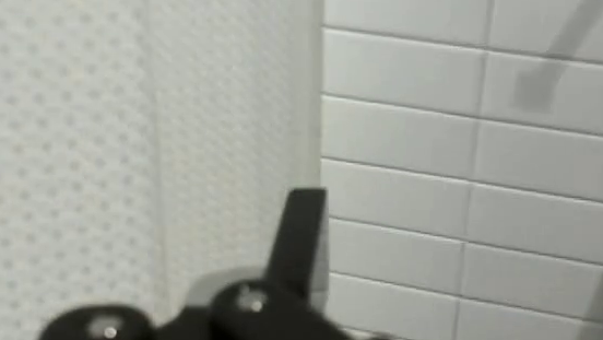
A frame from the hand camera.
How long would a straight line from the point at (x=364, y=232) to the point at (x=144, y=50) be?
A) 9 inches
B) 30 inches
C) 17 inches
B)
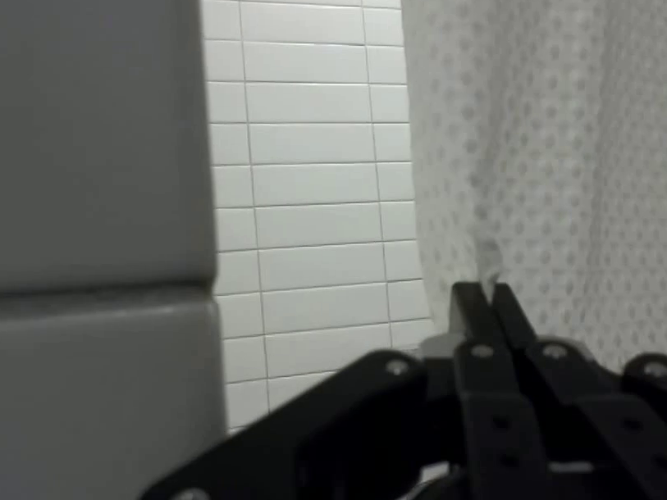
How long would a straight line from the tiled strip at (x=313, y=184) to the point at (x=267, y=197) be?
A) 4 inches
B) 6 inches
A)
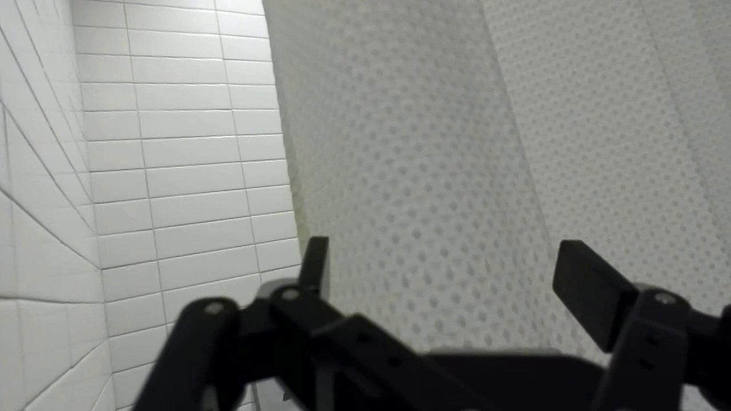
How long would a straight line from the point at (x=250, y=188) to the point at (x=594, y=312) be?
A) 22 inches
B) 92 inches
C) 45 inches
C)
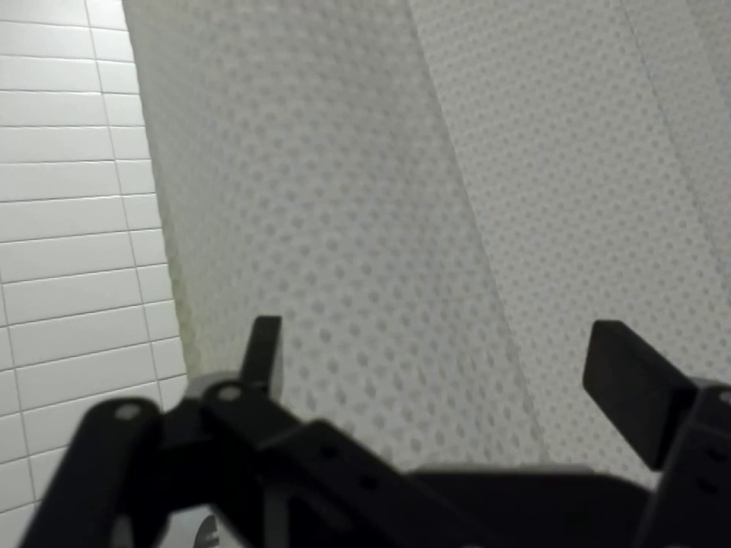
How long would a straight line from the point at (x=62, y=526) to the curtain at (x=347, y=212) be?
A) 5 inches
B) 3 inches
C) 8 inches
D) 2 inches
A)
